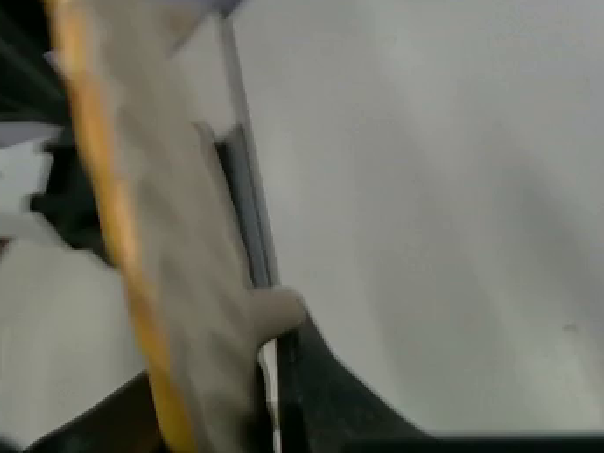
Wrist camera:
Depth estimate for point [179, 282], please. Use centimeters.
8.2
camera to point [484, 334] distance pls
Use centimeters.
34.9
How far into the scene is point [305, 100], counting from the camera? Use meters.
0.540
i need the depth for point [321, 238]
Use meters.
0.467
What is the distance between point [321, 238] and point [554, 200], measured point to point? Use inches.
6.6
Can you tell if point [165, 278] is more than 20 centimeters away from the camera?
no
